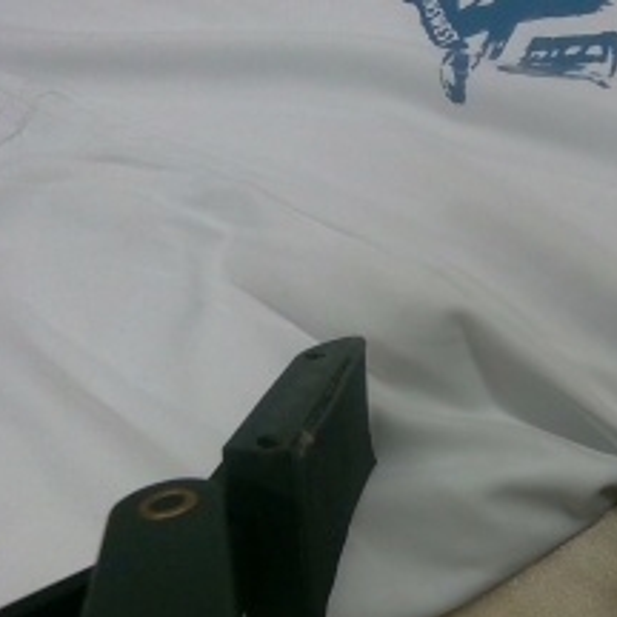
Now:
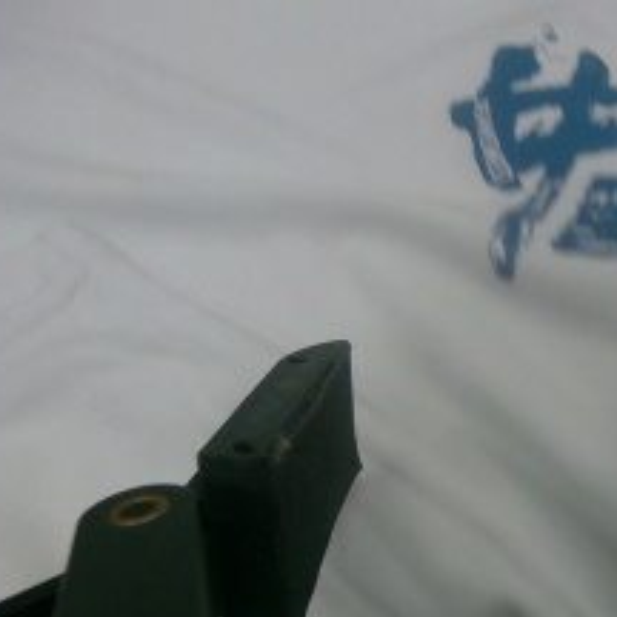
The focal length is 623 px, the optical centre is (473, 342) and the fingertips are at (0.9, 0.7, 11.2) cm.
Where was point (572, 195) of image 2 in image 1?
[514, 48]
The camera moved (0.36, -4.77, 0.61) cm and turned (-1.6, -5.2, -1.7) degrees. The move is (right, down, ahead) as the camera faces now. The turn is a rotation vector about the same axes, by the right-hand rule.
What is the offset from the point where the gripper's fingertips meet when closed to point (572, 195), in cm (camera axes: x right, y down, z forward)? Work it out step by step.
In image 1: (514, 48)
Lens distortion: small
Corrected for the turn = (514, 48) rotated by (1.6, 5.2, 1.7) degrees = (581, 25)
Parallax in y = 25 − 195 = -170 px
Pixels from centre = 25 − 342 = -317 px
Depth = (focal length × move down − pixels from centre × move ahead) / parallax = (623 × (-4.77) − (-317) × 0.61) / (-170) = (-2971.71 − (-193.37)) / (-170) = -2778.34 / (-170) = 16.3 cm
Right of the camera = (x − centre x) × depth / focal length = (572 − 473) × 16.3 / 623 = 2.6 cm
Down from the camera = (y − centre y) × depth / focal length = (195 − 342) × 16.3 / 623 = -3.8 cm
Offset = (right, down, depth) − fingertips = (2.6, -3.8, 16.3) − (0.9, 0.7, 11.2) = (1.7, -4.5, 5.1) cm
If I closed now, would that point be between the fingertips? no
